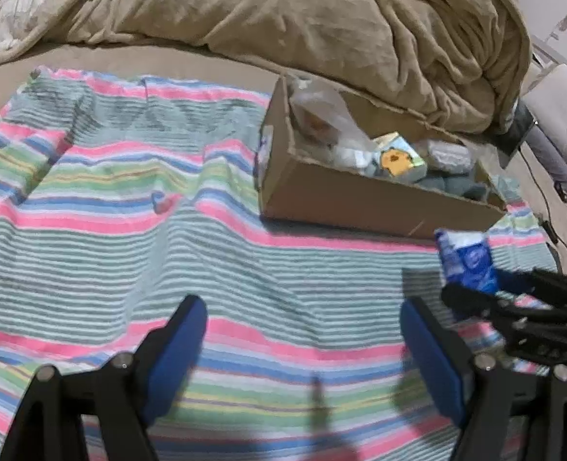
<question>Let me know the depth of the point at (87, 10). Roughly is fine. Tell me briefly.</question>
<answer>Seen from the camera, the point at (87, 10) lies at a depth of 30 cm.</answer>
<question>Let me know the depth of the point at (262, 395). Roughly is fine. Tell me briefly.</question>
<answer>Seen from the camera, the point at (262, 395) lies at a depth of 14 cm.</answer>
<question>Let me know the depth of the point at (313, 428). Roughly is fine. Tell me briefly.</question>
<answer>Seen from the camera, the point at (313, 428) lies at a depth of 15 cm.</answer>
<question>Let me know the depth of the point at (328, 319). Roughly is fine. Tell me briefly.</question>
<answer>Seen from the camera, the point at (328, 319) lies at a depth of 21 cm.</answer>
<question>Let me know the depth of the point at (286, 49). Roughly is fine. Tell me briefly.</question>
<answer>Seen from the camera, the point at (286, 49) lies at a depth of 41 cm.</answer>
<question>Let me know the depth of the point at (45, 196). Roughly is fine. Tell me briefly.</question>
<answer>Seen from the camera, the point at (45, 196) lies at a depth of 18 cm.</answer>
